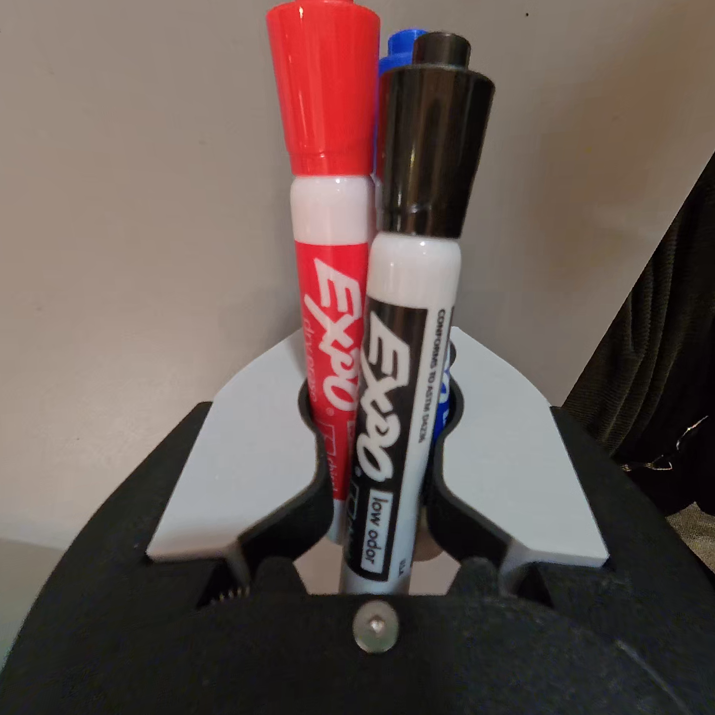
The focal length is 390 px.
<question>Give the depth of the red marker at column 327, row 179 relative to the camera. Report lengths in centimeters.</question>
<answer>6.9 centimeters</answer>
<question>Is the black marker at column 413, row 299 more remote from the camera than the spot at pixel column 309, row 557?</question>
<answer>No</answer>
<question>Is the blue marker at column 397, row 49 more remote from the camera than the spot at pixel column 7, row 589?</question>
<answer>No</answer>
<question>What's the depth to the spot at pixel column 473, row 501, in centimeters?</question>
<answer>6.9 centimeters</answer>
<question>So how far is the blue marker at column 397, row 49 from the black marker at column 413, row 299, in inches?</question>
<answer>1.8 inches</answer>
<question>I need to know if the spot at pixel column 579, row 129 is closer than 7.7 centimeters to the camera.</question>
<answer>No</answer>
